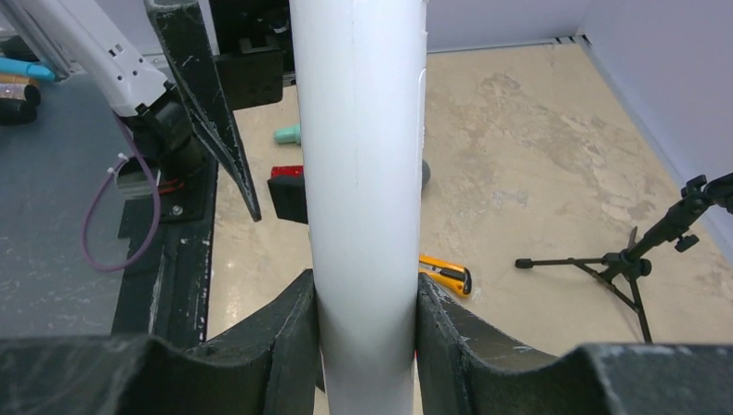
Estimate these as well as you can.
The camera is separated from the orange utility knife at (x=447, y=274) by 0.52m.
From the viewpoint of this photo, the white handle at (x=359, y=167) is 0.10m away.
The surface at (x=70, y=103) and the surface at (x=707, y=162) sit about 1.05m from each other.
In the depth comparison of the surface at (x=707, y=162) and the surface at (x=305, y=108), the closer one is the surface at (x=305, y=108).
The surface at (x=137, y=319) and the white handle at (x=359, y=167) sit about 0.52m from each other.
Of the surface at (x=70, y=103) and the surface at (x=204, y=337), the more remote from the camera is the surface at (x=70, y=103).
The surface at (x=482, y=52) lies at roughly 0.79m from the camera.
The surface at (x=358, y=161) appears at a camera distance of 0.10m.
